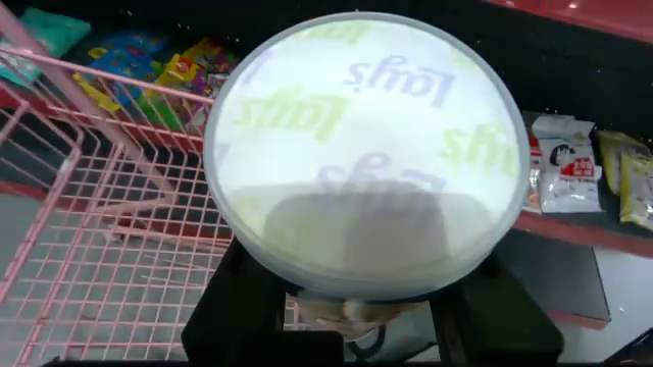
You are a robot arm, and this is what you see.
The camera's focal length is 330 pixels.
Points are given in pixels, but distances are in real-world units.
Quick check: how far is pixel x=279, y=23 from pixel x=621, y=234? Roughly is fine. My estimate is 856 mm.
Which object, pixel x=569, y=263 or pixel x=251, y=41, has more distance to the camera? Pixel x=569, y=263 is more distant.
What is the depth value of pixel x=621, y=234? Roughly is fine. I'd say 707 mm.
